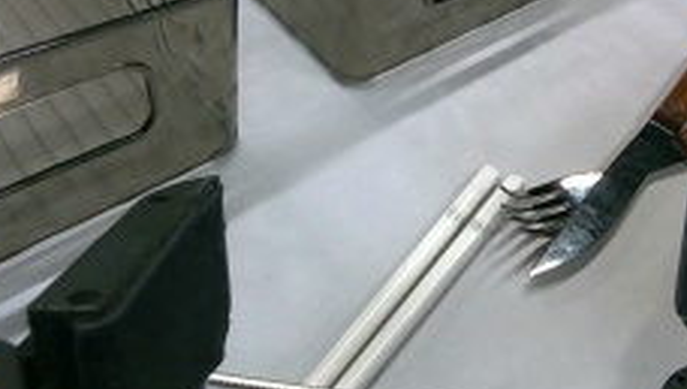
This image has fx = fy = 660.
Q1. what depth is the spot at pixel <555, 372> at
A rough figure will do. Say it as you would aloud.
A1. Twenty-one centimetres.

Q2. Quick one: depth of the spot at pixel <116, 43>? A rough figure will do. Say it as you would aloud.
A2. Eighteen centimetres.

Q3. Depth-wise, which is further back, the spot at pixel <501, 31> or the spot at pixel <519, 315>?
A3. The spot at pixel <501, 31>.

Q4. Estimate depth: the spot at pixel <459, 70>. A rough figure will do. Say it as you would aloud.
A4. Twenty-nine centimetres.

Q5. How far is the spot at pixel <501, 31> away from the spot at pixel <236, 360>? A rough figure will do. Say it as you would aloud.
A5. Twenty centimetres.

